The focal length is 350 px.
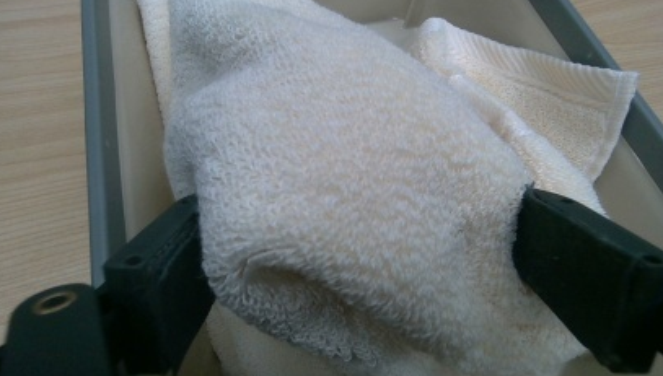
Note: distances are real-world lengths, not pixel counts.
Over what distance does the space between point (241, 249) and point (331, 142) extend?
0.027m

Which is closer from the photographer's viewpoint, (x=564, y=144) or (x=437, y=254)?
(x=437, y=254)

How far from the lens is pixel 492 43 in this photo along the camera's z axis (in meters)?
0.179

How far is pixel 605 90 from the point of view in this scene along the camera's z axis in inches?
5.39

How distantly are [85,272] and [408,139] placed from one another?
0.602 feet

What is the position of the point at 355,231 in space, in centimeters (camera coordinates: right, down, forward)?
(0.5, 0.8, 6.7)

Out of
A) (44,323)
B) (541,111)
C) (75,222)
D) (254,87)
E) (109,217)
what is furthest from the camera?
(75,222)

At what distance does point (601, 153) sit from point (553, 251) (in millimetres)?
96

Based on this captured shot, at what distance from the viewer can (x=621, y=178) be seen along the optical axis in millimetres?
143

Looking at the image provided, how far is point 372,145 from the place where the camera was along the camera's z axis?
7.2 centimetres

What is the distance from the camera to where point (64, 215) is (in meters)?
0.190

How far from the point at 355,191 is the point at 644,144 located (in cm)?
13.4

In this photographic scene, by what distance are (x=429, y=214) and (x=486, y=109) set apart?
4.10 inches

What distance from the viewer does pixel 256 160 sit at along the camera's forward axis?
6.9 cm

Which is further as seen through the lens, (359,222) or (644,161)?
(644,161)

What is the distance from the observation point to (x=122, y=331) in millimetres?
63

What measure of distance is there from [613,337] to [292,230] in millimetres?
61

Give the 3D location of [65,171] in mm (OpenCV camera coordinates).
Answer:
(-150, -9, 199)

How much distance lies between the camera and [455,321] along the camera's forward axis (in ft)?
0.253

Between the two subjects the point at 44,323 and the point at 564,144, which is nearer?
the point at 44,323

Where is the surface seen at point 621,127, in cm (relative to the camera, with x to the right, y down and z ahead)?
(11.4, -2.4, 13.7)

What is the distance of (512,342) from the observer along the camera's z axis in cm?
8.5

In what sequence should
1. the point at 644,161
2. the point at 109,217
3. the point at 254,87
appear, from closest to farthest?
the point at 254,87 < the point at 109,217 < the point at 644,161
